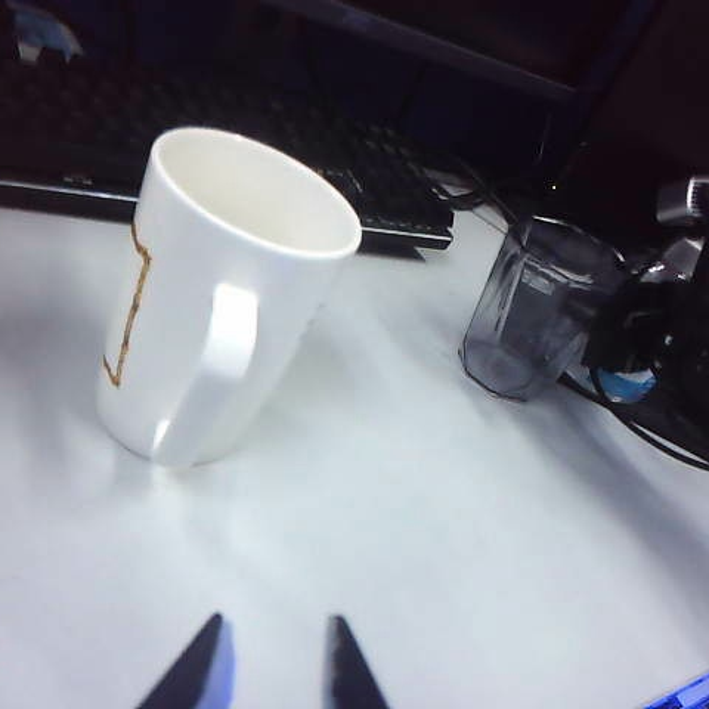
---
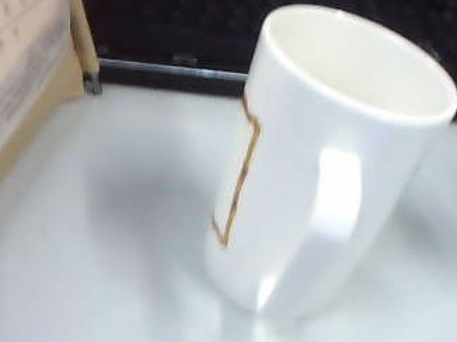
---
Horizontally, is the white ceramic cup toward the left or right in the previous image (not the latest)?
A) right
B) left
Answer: B
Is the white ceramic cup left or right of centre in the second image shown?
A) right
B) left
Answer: A
